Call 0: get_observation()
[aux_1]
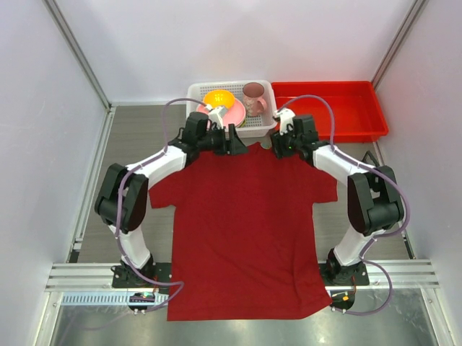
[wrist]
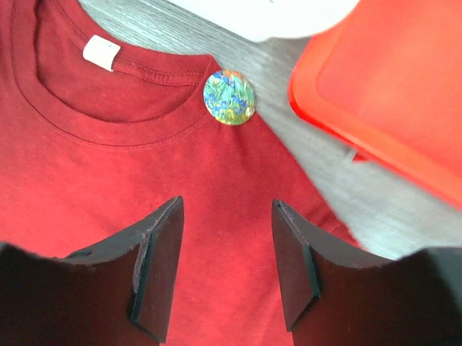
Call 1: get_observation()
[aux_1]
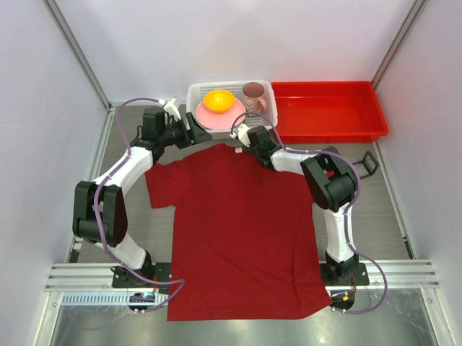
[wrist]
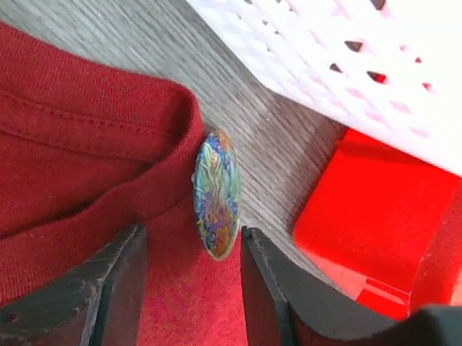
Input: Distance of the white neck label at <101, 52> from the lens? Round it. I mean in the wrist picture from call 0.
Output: 9 inches
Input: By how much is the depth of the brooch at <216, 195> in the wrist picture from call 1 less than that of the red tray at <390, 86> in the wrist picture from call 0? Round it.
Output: 3 inches
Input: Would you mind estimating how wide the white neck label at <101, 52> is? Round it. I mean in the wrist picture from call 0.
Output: 1 inch
